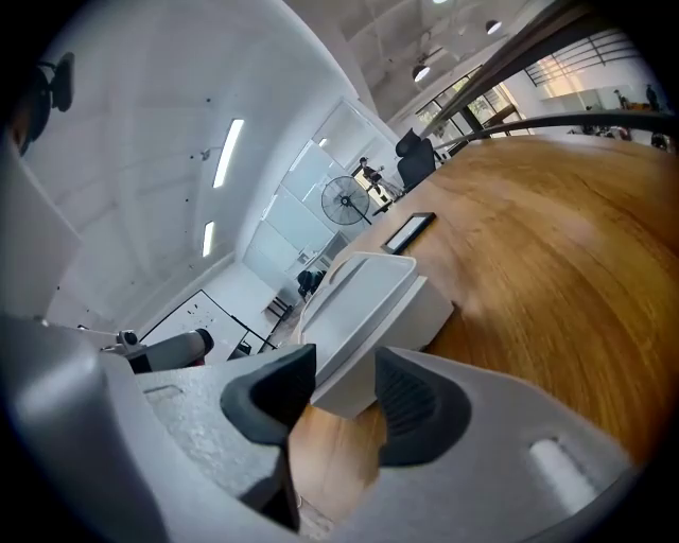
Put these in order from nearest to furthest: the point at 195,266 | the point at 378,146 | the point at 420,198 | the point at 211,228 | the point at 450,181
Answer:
the point at 450,181, the point at 420,198, the point at 211,228, the point at 195,266, the point at 378,146

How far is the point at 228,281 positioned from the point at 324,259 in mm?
3629

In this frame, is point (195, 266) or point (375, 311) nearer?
point (375, 311)

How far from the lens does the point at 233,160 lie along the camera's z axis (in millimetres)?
2548

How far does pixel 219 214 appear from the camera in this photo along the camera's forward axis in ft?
11.328

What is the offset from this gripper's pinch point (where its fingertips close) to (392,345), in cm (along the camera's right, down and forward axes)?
(5.5, 2.1, 3.5)

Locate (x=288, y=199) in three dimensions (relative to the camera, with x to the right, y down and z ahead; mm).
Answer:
(-1180, -1501, 3281)

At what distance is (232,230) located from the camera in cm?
424.9

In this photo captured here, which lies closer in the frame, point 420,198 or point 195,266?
point 420,198

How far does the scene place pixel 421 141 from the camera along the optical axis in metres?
1.096

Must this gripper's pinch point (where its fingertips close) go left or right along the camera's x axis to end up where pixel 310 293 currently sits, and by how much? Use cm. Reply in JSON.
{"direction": "left", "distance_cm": 36.5}

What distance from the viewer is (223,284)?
427.6cm

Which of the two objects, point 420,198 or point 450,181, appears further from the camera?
point 420,198

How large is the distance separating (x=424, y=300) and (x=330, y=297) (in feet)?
0.571

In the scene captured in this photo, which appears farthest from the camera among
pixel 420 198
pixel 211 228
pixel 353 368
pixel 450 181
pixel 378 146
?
pixel 378 146

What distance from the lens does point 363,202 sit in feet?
8.540

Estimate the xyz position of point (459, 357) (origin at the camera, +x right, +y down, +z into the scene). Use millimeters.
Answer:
(117, 89, 125)

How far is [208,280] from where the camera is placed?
158.41 inches

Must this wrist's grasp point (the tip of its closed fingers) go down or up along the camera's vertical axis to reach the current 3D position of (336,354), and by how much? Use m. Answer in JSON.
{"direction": "down", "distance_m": 0.031}

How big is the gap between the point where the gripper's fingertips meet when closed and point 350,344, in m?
0.046

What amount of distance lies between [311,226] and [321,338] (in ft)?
11.384

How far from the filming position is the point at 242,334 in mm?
1888

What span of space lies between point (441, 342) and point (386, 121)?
6.299m

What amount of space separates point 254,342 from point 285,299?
65.73 inches

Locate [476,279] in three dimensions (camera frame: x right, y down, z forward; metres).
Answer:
(0.170, 0.015, 0.167)

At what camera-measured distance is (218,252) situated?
13.930 ft

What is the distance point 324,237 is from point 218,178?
2.309 meters
